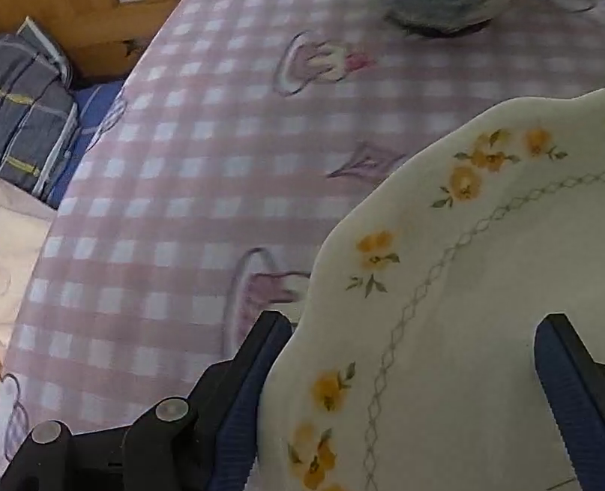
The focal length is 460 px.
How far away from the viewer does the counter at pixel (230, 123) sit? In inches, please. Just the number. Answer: 9.0
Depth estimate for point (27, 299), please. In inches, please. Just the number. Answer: 8.0
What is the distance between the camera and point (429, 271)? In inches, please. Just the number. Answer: 4.8
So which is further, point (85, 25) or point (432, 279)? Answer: point (85, 25)
